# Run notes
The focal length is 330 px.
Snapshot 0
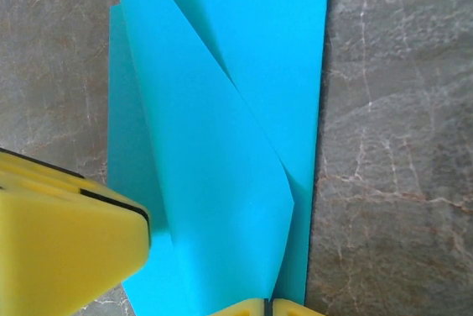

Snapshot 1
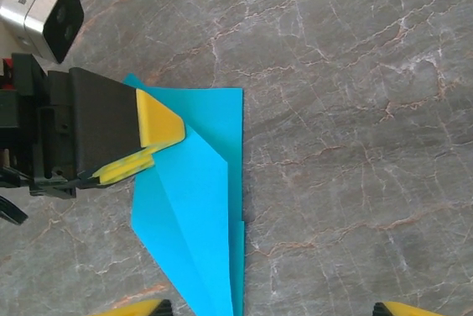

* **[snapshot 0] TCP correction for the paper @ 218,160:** 1.6cm to the left / 3.8cm up
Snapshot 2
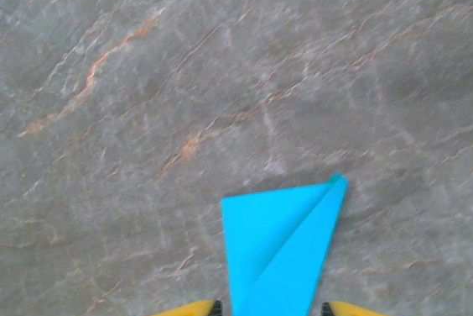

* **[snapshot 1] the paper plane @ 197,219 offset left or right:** 4.9cm to the left
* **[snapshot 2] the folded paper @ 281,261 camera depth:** 20.4cm
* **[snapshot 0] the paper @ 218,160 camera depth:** 9.7cm
